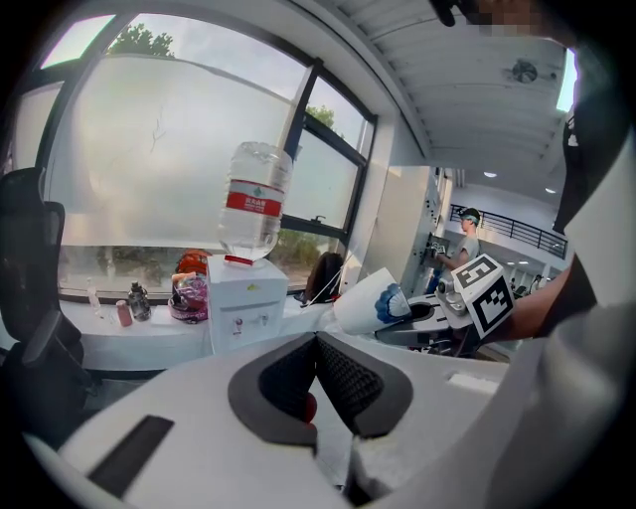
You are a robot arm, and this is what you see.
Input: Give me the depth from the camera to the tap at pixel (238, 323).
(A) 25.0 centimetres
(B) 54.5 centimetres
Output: (B)
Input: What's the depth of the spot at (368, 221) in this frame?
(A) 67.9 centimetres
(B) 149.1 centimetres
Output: (B)
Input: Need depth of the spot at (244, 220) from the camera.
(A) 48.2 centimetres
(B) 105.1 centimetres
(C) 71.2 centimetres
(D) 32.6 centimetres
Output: (A)
